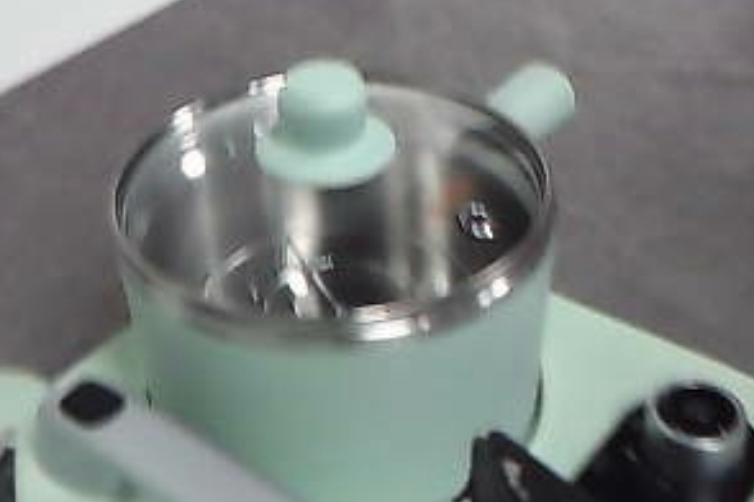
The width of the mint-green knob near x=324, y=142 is 0.042 meters.
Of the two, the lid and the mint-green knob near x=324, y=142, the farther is the lid.
